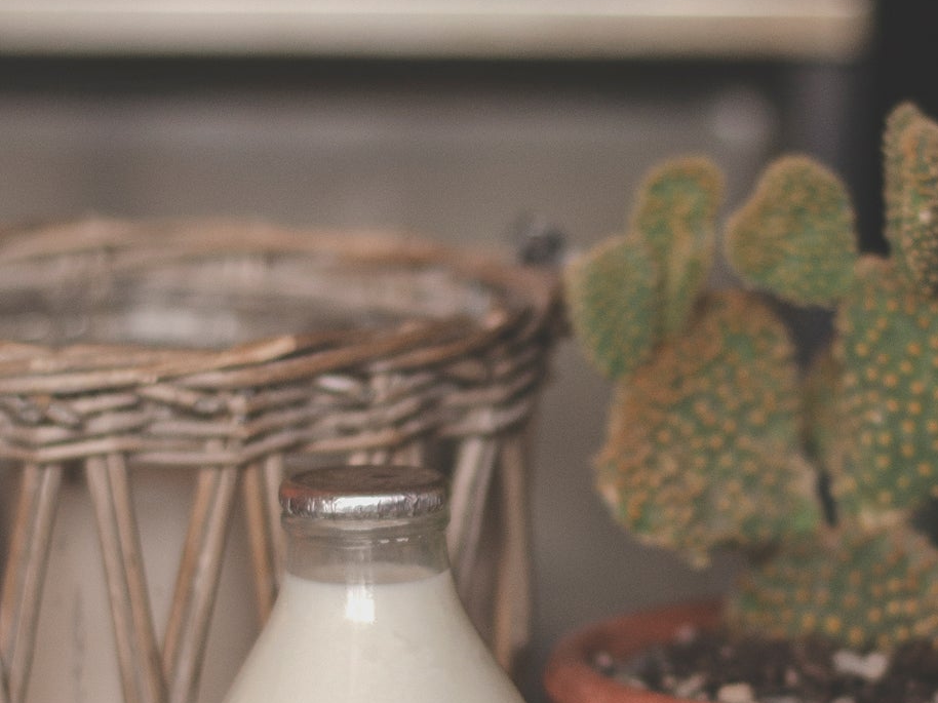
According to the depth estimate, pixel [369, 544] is 699 millimeters from the camera.
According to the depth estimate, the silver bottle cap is 688 millimeters from the camera.
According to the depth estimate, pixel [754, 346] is 833 millimeters from the camera.
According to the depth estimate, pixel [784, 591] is 837 millimeters from the camera.
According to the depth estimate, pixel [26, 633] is 763 millimeters from the camera.
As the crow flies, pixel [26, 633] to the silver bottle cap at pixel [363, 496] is 114 millimeters.
